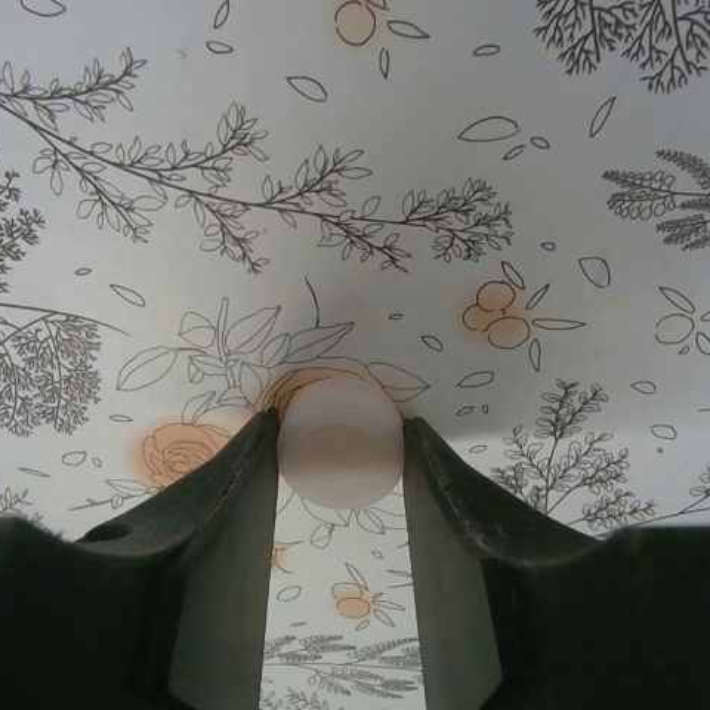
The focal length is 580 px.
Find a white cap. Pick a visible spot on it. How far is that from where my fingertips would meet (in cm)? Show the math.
Where the fingertips would meet: at (342, 427), depth: about 14.9 cm
White cap: at (340, 447), depth: about 13.7 cm
Forward = object depth - fingertip depth = 13.7 - 14.9 = -1.2 cm
Right of the fingertips: about 0.0 cm
Down from the fingertips: about 0.3 cm
Distance = sqrt(forward^2 + right^2 + down^2) = sqrt((-1.2)^2 + 0.0^2 + 0.3^2) = 1.2 cm
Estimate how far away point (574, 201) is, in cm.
11.9
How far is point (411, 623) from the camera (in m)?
0.190
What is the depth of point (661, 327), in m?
0.131
